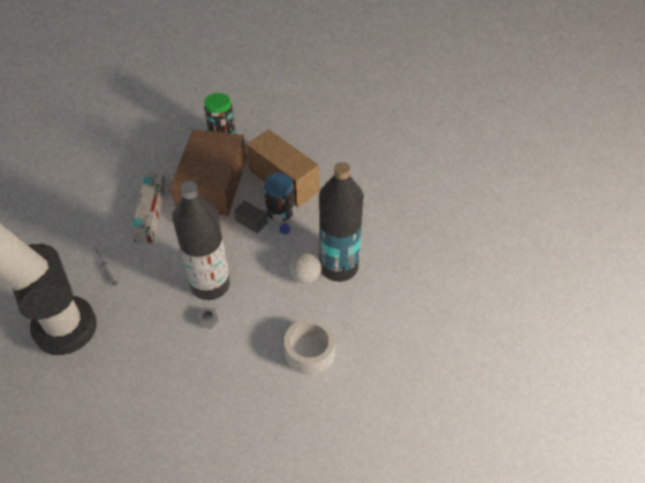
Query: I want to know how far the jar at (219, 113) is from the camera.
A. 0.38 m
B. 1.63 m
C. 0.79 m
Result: B. 1.63 m
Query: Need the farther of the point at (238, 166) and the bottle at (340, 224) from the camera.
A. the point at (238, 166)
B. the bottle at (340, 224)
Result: A. the point at (238, 166)
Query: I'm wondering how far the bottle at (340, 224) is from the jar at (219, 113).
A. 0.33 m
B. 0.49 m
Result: B. 0.49 m
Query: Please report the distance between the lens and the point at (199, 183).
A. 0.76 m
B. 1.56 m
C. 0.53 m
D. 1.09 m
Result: B. 1.56 m
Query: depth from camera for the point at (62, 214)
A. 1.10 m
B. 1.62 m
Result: B. 1.62 m
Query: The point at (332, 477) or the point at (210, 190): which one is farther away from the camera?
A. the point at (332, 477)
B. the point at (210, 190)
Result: B. the point at (210, 190)
